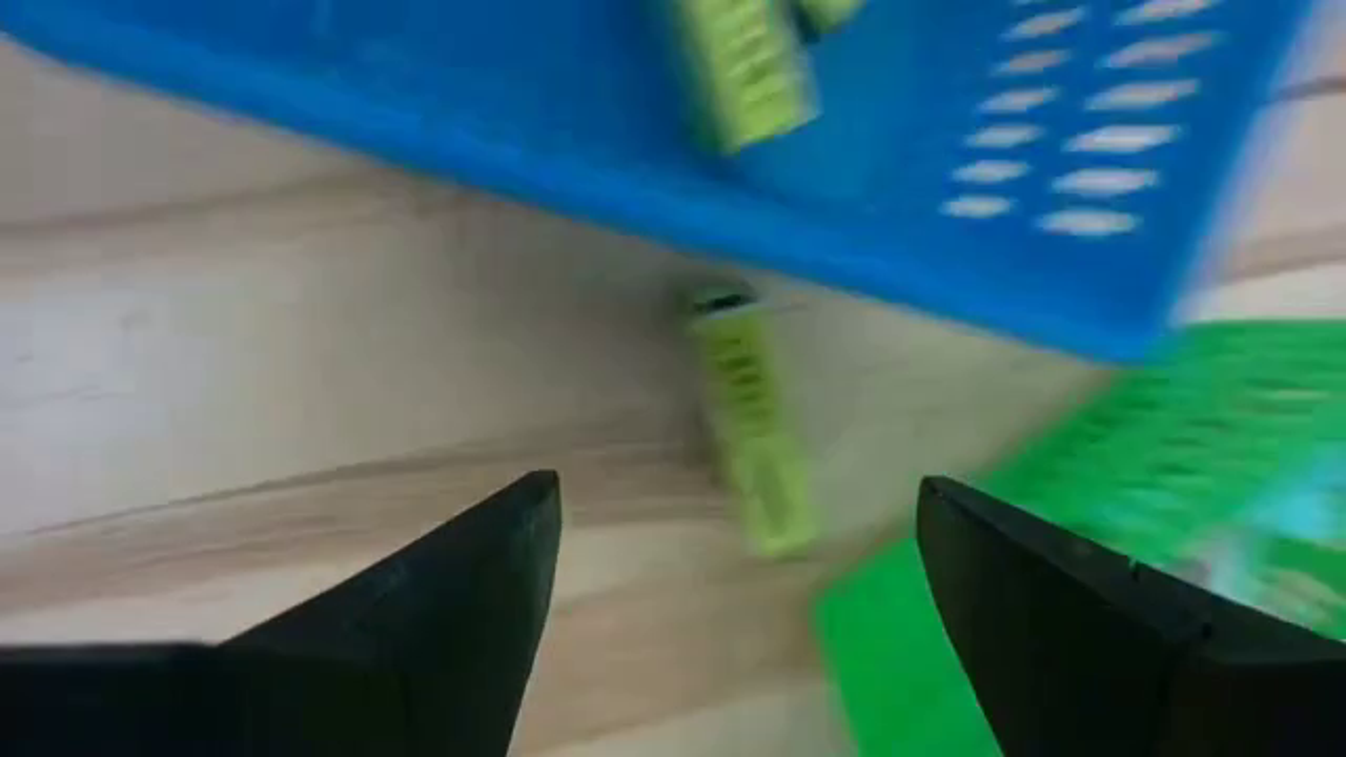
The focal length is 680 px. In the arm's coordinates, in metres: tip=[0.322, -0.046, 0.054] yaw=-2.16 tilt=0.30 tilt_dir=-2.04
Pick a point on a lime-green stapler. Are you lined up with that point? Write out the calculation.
Lime-green stapler: pixel (749, 421)
Spot straight below the gripper: (651, 397)
Error right in the image: about 0.020 m
Error up in the image: about -0.003 m
Image right, in the arm's axes = (cos(yaw), sin(yaw)) = (cos(-2.16), sin(-2.16)) = (-0.556, -0.831)
Image up, in the arm's axes = (-sin(yaw), cos(yaw)) = (0.831, -0.556)
Move = error right * image right + error up * image up = 0.020 * (-0.556, -0.831) + (-0.003) * (0.831, -0.556) = (-0.014, -0.015) m
Target = tip + move = (0.322, -0.046) + (-0.014, -0.015) = (0.308, -0.061) m
Length of the move = sqrt((-0.014)^2 + (-0.015)^2) = 0.021 m
Lined up (within 0.02 m)? 0.021 >= 0.02, so no
